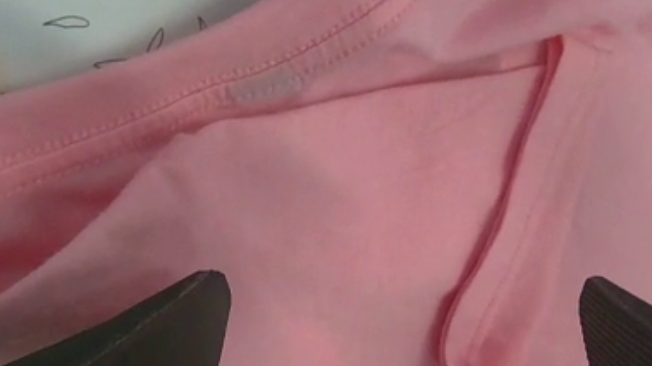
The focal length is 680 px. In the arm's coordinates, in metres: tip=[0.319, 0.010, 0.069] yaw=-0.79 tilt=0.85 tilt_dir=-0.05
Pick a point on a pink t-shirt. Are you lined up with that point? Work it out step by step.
Pink t-shirt: pixel (499, 105)
Going straight down, the gripper lands at: (282, 222)
Gap right in the image ~ 0.081 m
Gap up in the image ~ 0.023 m
Image right, in the arm's axes = (cos(yaw), sin(yaw)) = (cos(-0.79), sin(-0.79)) = (0.704, -0.710)
Image up, in the arm's axes = (-sin(yaw), cos(yaw)) = (0.710, 0.704)
Move = gap right * image right + gap up * image up = 0.081 * (0.704, -0.710) + 0.023 * (0.710, 0.704) = (0.073, -0.041) m
Goal = tip + move = (0.319, 0.010) + (0.073, -0.041) = (0.392, -0.031) m
Length of the move = sqrt(0.073**2 + (-0.041)**2) = 0.084 m
Lined up (within 0.02 m)? 0.084 >= 0.02, so no
